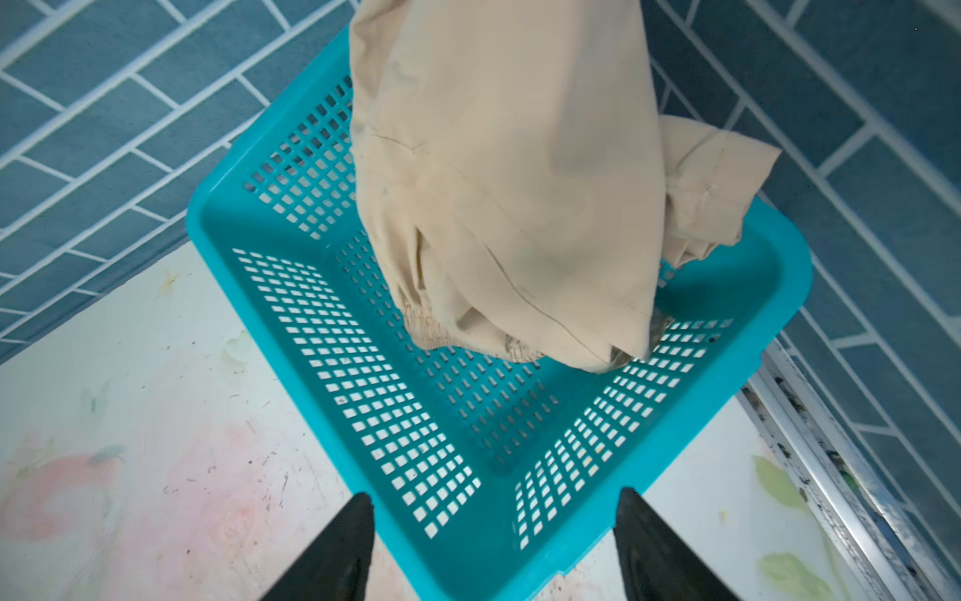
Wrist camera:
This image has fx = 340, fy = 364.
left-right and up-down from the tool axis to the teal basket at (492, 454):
right: 0.01 m, down: 0.14 m
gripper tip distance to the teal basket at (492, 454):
0.19 m
